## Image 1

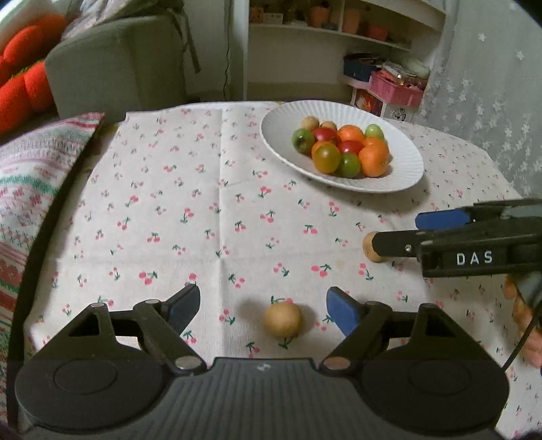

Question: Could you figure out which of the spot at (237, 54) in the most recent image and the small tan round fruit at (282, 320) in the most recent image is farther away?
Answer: spot at (237, 54) in the most recent image

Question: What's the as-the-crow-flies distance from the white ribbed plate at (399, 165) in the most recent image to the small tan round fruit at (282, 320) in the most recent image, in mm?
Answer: 238

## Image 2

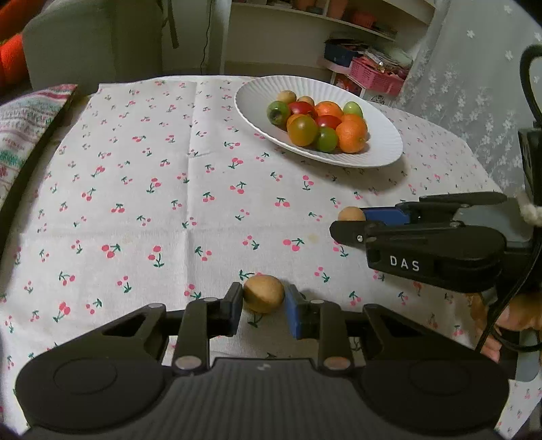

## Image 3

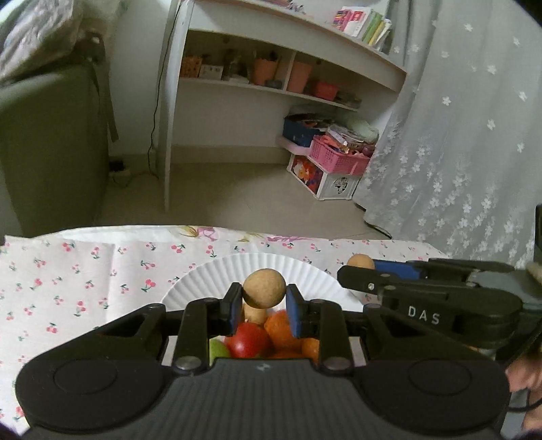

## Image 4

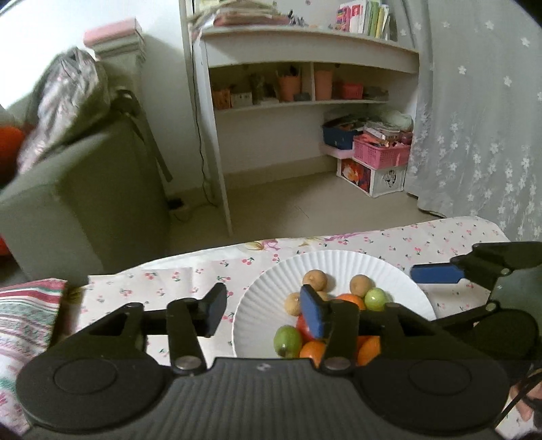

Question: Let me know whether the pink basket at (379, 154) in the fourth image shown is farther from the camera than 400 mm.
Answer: yes

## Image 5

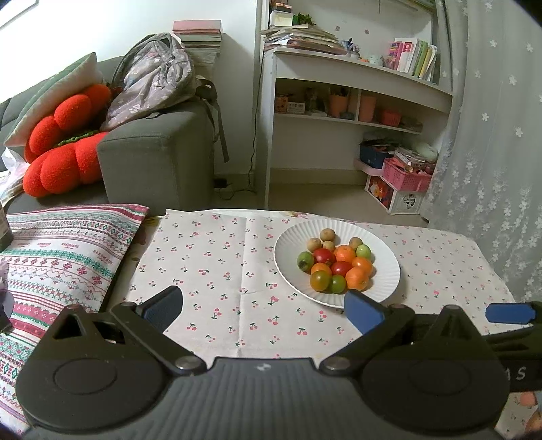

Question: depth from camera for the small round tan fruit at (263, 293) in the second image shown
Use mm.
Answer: 147

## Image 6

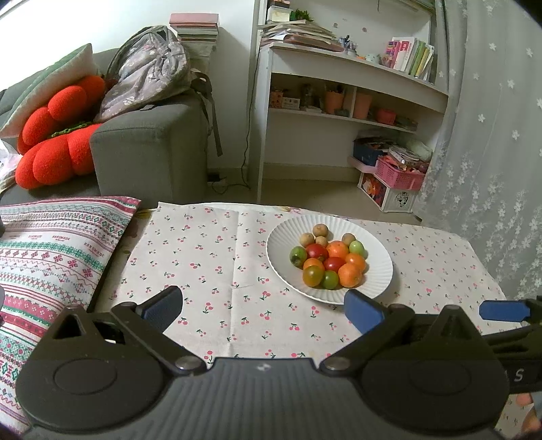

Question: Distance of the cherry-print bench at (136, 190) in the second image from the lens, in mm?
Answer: 215

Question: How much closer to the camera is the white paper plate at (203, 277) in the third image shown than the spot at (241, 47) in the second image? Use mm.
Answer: 796

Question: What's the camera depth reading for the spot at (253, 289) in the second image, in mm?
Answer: 149

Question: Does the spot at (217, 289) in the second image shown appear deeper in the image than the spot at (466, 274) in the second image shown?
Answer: yes

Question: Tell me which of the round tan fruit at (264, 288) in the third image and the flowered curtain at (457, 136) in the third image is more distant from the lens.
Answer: flowered curtain

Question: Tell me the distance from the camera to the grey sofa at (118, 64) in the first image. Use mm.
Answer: 300

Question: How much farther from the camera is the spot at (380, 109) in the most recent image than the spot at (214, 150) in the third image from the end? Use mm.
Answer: 380

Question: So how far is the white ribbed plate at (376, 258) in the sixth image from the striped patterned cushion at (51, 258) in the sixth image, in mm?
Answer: 531

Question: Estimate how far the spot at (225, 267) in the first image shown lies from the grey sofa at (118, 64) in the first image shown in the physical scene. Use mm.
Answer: 385

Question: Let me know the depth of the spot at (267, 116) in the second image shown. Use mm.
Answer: 262

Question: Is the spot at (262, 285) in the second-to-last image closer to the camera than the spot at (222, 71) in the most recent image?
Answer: yes

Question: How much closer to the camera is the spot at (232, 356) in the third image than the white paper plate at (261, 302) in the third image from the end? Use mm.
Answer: 77

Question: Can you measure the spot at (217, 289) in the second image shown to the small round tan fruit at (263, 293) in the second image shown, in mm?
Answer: 43

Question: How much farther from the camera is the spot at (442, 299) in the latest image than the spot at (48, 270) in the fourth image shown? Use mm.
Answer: 57

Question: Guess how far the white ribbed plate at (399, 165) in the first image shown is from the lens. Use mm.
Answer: 274

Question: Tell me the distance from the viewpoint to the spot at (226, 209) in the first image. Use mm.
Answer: 255

